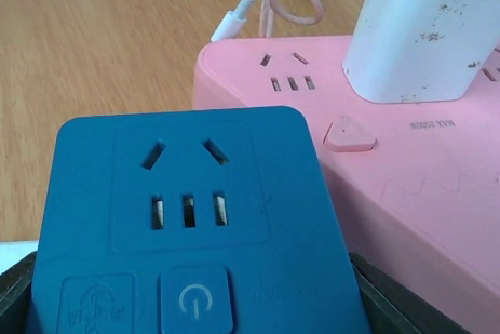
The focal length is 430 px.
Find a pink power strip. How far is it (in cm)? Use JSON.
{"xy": [432, 195], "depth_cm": 12.1}
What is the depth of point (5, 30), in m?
0.257
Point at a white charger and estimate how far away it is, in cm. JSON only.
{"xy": [432, 32], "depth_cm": 12.3}
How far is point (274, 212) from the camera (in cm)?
8.4
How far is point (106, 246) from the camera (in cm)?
7.9
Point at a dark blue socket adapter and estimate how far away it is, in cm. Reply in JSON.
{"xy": [189, 239], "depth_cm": 8.0}
